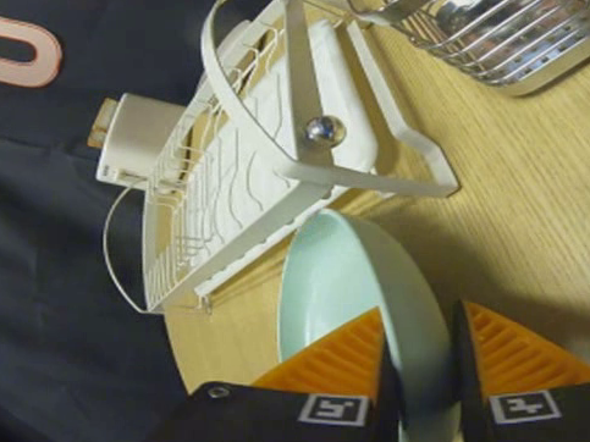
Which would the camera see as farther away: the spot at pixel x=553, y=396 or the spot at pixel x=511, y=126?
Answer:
The spot at pixel x=511, y=126.
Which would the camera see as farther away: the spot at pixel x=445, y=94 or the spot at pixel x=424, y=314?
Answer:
The spot at pixel x=445, y=94.
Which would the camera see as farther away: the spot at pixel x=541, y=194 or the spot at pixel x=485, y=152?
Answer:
The spot at pixel x=485, y=152.
